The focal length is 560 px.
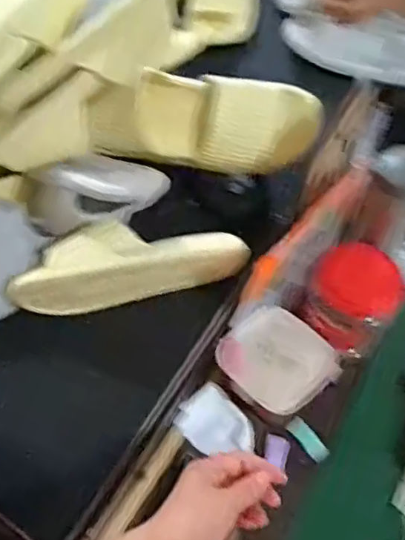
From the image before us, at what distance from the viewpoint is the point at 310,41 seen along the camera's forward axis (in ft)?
2.826

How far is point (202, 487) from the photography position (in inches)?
17.35

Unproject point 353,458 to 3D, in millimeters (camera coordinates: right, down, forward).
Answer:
(183, 234, 729)

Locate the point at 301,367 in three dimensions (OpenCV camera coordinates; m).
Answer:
(0.108, 0.109, 0.649)

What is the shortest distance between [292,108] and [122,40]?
22.8 centimetres

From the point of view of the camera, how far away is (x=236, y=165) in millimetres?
691

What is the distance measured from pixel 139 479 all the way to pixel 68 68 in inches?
17.94

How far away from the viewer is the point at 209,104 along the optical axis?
0.650 m

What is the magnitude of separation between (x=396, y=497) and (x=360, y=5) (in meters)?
0.654

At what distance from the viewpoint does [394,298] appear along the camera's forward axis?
662 mm

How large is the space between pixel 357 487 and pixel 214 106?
488mm

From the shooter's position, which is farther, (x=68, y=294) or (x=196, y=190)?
(x=196, y=190)

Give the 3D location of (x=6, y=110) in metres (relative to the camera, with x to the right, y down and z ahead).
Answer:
(-0.206, -0.168, 0.563)

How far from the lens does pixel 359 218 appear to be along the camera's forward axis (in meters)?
0.668

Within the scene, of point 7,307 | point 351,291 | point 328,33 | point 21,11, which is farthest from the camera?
point 328,33

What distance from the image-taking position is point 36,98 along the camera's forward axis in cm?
56.5

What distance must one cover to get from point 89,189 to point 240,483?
11.56 inches

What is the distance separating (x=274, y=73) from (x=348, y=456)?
0.558 metres

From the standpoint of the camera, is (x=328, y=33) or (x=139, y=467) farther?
(x=328, y=33)

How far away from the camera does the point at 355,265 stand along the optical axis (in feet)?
2.193

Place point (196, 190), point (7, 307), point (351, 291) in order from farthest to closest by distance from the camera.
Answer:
point (196, 190) > point (351, 291) > point (7, 307)

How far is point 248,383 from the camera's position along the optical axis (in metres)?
0.647

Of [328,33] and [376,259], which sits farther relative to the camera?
[328,33]
